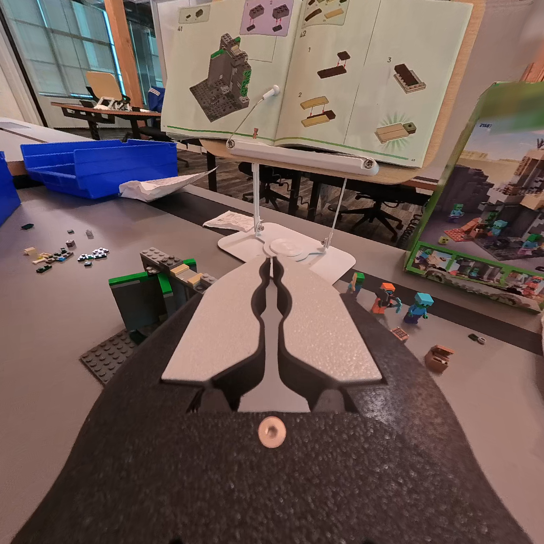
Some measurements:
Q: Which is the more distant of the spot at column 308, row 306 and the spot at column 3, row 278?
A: spot at column 3, row 278
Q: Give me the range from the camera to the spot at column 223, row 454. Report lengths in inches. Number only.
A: 1.8
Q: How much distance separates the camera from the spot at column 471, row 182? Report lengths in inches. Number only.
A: 12.6
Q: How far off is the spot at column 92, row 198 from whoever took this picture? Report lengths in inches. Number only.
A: 20.6
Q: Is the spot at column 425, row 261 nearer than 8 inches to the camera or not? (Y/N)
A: N
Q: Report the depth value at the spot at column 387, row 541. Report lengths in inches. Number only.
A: 1.4
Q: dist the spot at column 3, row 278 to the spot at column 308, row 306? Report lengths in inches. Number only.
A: 17.1
